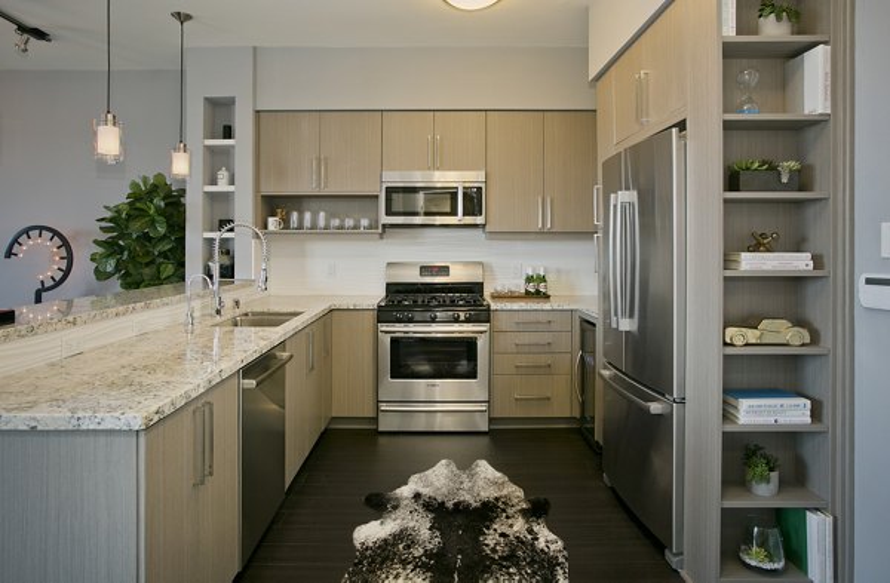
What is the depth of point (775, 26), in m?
2.012
